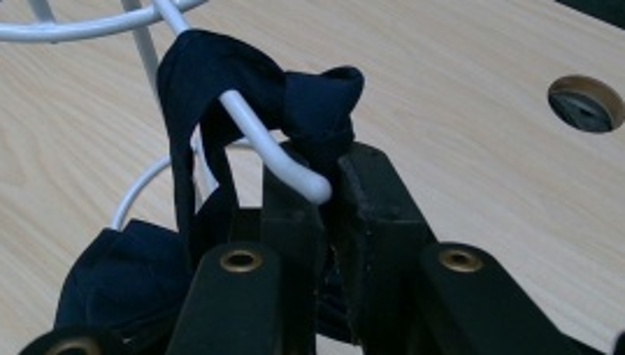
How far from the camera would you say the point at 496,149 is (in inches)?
13.02

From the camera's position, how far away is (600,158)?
32.9cm

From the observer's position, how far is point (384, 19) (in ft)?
1.271

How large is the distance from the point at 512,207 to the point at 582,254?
43 mm

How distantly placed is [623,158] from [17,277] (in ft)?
1.225

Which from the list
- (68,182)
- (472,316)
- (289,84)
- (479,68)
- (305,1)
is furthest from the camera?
(305,1)

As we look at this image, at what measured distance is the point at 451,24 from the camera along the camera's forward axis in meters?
0.386

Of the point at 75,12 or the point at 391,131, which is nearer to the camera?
the point at 391,131

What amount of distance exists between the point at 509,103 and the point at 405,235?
0.301 metres

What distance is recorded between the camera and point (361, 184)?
0.089 meters

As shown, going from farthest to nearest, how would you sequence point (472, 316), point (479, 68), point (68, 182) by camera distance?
point (479, 68) > point (68, 182) > point (472, 316)

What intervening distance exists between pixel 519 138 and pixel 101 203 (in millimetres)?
269

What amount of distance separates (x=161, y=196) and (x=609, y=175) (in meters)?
0.276

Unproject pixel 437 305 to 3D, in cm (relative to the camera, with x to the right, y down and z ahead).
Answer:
(1.6, 1.6, 6.7)

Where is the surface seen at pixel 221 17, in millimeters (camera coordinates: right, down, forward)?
(-71, -126, 386)

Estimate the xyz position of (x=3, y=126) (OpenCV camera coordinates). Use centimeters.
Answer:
(-21.3, -3.5, 33.1)

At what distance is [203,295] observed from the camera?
0.065m

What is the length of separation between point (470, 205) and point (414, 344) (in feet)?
0.805

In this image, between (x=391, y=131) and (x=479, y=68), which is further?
(x=479, y=68)

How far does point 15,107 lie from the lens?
0.339m

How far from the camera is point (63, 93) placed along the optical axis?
0.345 m

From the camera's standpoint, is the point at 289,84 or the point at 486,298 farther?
the point at 289,84

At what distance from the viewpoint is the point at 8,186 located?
308 millimetres
